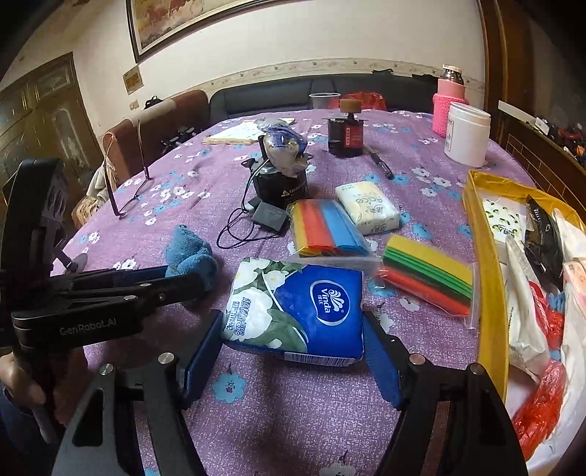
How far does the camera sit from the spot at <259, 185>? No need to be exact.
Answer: around 221 mm
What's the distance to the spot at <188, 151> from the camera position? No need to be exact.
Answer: around 490 mm
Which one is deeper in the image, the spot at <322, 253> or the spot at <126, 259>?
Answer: the spot at <126, 259>
